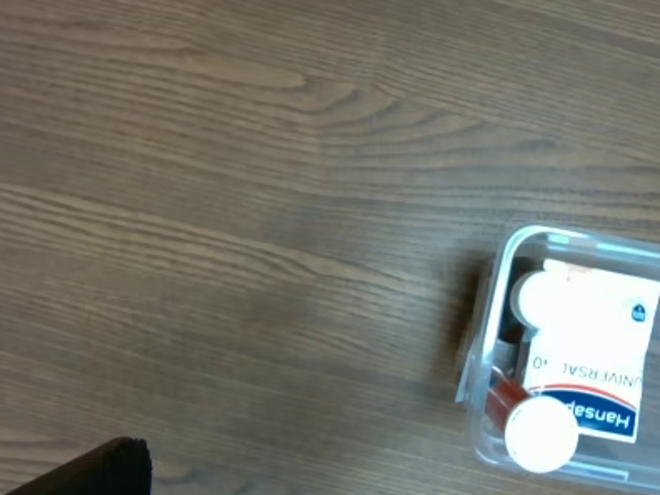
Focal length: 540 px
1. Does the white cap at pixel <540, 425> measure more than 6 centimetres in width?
no
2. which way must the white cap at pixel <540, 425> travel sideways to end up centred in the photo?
left
